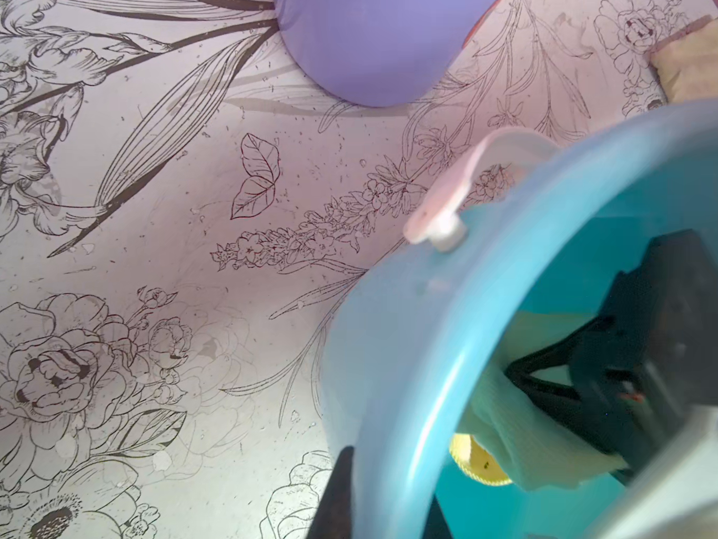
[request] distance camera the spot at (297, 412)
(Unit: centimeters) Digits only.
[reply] 26.0
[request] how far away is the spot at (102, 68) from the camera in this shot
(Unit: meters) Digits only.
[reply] 0.276
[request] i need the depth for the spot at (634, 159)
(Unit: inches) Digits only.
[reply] 2.5
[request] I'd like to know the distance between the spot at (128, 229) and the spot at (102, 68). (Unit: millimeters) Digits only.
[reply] 119
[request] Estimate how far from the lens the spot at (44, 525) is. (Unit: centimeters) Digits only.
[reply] 22.9
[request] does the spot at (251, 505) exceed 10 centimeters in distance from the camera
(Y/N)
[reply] Y
